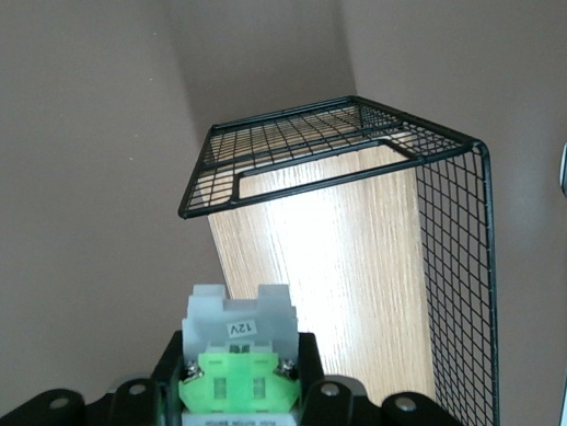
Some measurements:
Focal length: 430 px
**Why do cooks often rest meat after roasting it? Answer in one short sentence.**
Resting helps the meat keep more of its juices when it is cut.

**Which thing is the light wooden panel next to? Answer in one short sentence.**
The light wooden panel is next to the black wire mesh.

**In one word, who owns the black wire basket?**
Unknown

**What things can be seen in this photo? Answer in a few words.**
Black wire basket, wooden board, green and white gripper

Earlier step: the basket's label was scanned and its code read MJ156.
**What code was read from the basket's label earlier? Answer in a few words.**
MJ156

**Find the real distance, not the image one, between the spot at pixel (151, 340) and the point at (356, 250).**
The distance is about 32 cm.

